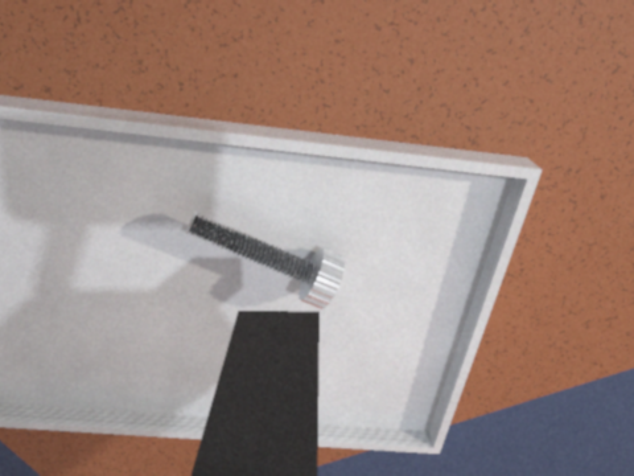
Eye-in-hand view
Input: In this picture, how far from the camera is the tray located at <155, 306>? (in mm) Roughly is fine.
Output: 220
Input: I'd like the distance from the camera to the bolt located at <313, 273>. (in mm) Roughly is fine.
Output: 194
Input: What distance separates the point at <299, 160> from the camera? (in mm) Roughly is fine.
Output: 188
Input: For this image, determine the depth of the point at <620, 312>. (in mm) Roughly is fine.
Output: 230
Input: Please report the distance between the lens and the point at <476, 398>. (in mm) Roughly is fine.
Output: 256
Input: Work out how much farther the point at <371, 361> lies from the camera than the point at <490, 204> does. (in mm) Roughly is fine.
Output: 40
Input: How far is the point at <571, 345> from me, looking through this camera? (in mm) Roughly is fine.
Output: 239
